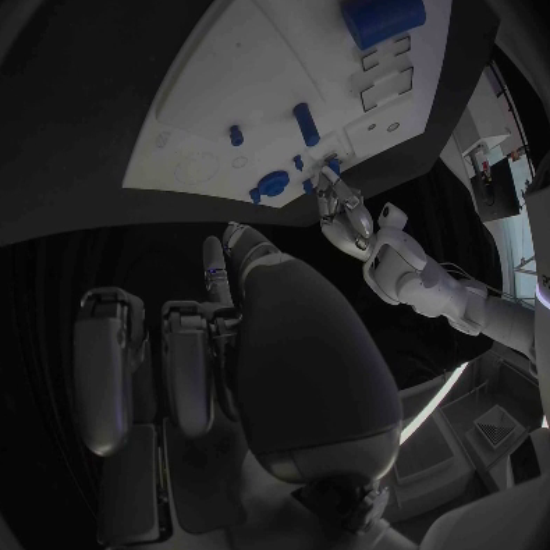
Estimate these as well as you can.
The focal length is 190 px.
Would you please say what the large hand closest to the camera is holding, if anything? Nothing that can be seen
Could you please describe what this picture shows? A dim wrist-camera view shows a large dark robot hand in the foreground while another robotic hand reaches to a white board with several blue parts on it.
The point at (151,149) and the point at (401,326): which of them is farther from the lens? the point at (401,326)
How far back from the point at (126,131) is the point at (315,102) along the optical axis? No need to be exact. 4 cm
What's the depth of the point at (242,194) in this frame? No need to be exact. 35 cm
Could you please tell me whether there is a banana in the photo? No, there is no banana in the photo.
How much farther from the camera is the point at (170,212) than the board at (279,77)? No need to be exact. 17 cm
